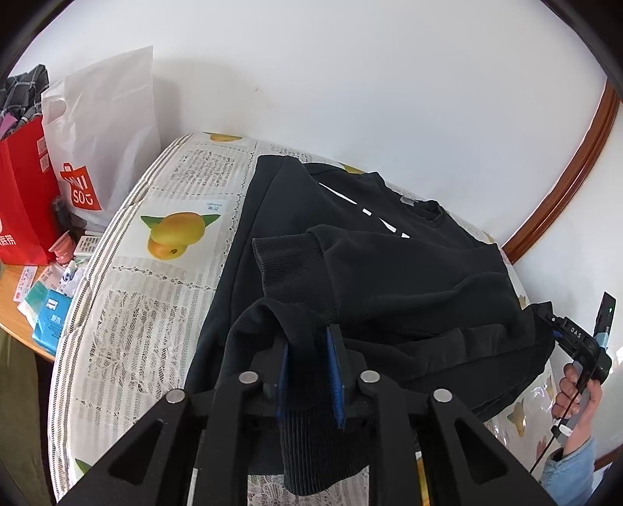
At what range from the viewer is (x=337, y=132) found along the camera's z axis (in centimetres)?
37.7

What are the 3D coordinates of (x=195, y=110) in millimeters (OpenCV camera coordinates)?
(-196, -278, 315)

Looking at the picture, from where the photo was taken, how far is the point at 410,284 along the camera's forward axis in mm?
227

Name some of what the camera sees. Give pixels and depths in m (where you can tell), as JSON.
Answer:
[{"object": "table", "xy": [155, 296], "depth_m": 0.166}, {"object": "white shopping bag", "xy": [100, 147]}, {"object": "red bag", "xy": [24, 202]}, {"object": "black sweatshirt", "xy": [389, 272], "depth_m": 0.224}]

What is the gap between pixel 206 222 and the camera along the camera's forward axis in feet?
0.723

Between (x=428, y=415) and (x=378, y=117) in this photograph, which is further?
(x=378, y=117)

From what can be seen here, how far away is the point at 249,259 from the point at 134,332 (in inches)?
4.40

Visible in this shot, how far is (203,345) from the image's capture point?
0.139 meters

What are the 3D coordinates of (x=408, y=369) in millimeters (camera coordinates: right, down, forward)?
(76, 75, 158)

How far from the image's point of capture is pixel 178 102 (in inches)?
11.61

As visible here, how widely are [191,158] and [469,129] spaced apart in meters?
0.527

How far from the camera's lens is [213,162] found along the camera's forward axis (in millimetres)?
291

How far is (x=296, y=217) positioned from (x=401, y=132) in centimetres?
31.5

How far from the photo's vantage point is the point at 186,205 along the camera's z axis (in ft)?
0.749

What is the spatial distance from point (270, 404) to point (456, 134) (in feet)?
1.785

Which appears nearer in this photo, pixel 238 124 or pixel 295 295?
pixel 295 295

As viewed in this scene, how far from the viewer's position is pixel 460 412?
0.178 ft

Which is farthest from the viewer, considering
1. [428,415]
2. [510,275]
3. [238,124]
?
[510,275]
